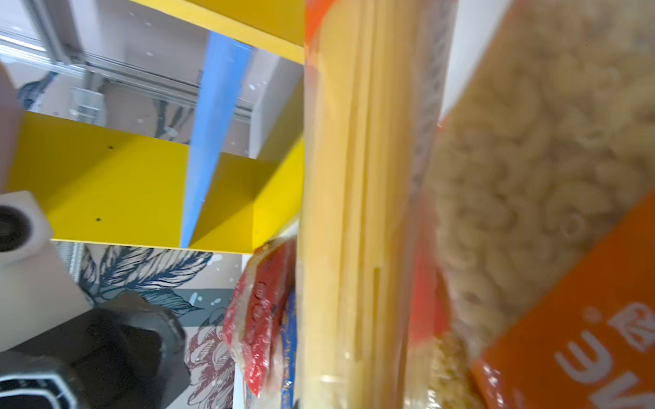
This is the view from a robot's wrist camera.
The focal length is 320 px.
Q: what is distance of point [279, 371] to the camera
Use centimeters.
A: roughly 34.9cm
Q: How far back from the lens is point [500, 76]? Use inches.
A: roughly 6.0in
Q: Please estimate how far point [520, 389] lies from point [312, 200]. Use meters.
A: roughly 0.112m
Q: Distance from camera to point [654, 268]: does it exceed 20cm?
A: no
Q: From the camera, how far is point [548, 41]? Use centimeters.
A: roughly 13.5cm
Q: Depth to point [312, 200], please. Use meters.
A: roughly 0.072m
